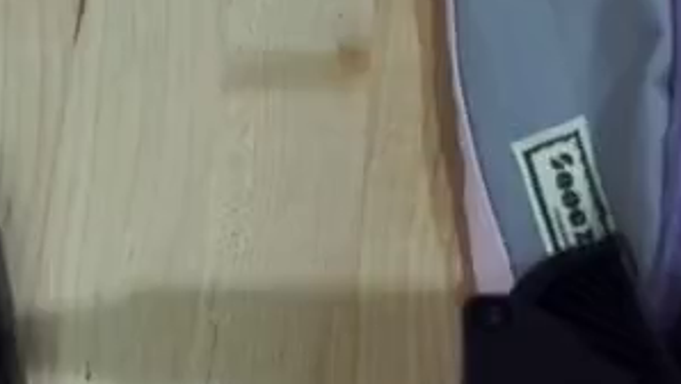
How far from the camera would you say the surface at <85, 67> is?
27.1cm
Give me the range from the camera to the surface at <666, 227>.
17.1cm
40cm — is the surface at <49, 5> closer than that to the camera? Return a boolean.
true
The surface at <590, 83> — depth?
18.7cm
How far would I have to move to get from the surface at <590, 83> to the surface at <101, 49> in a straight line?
15.7cm
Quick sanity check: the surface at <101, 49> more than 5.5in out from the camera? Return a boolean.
true
